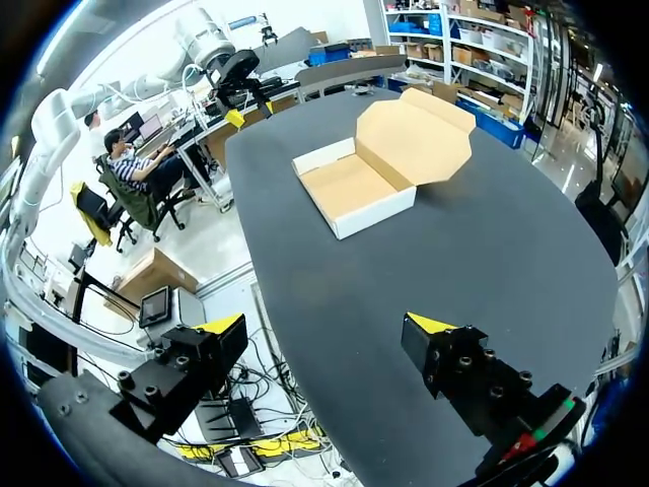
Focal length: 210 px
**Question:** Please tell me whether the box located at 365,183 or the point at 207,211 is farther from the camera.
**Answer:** point at 207,211

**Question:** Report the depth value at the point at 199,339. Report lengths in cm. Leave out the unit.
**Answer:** 6.7

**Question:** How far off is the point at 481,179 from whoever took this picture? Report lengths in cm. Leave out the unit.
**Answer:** 33.7

